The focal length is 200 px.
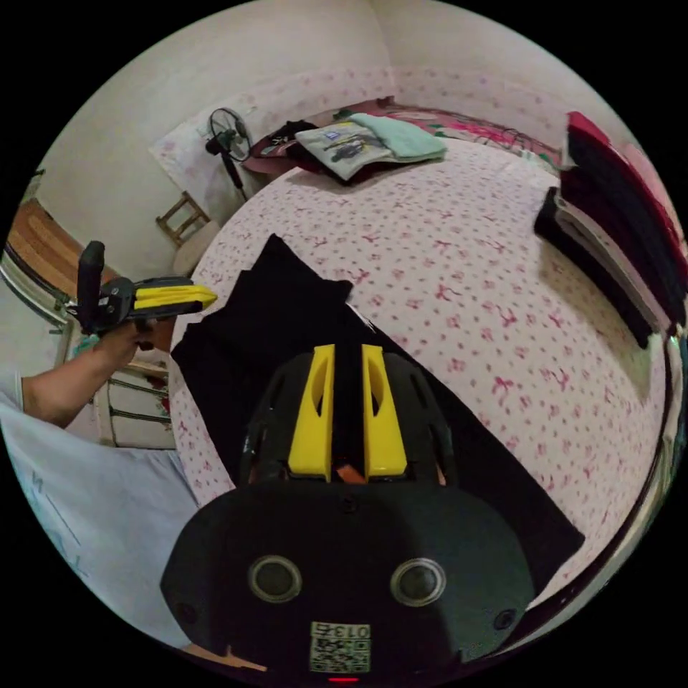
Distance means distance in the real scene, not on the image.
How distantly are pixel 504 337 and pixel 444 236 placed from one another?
0.553 ft

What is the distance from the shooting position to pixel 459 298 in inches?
8.32

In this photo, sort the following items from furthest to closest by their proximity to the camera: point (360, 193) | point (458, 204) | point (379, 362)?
point (360, 193) → point (458, 204) → point (379, 362)

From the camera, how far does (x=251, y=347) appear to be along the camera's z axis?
0.770 feet

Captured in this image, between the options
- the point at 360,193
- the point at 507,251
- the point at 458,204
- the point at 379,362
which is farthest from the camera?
the point at 360,193

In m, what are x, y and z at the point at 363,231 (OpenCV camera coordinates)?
(0.031, -0.183, 0.283)

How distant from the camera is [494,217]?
24.1 centimetres

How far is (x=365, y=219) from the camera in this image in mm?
293

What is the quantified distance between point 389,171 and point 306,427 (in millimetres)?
524

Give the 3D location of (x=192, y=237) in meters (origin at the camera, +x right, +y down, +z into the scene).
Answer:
(-1.104, -0.809, 1.075)

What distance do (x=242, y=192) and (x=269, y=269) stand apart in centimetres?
133.7

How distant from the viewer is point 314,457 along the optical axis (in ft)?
0.20

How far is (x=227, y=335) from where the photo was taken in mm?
251

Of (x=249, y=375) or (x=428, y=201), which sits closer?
(x=249, y=375)

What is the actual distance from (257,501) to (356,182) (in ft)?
1.66

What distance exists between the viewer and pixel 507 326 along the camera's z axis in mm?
185

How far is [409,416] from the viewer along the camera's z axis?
7.4cm

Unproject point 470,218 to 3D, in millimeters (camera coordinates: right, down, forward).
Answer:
(209, -214, 249)

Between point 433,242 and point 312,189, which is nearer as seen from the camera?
point 433,242

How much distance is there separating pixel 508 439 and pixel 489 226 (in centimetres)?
31.2

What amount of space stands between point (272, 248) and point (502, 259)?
348 millimetres

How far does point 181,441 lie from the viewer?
235 millimetres

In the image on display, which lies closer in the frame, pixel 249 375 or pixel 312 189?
pixel 249 375
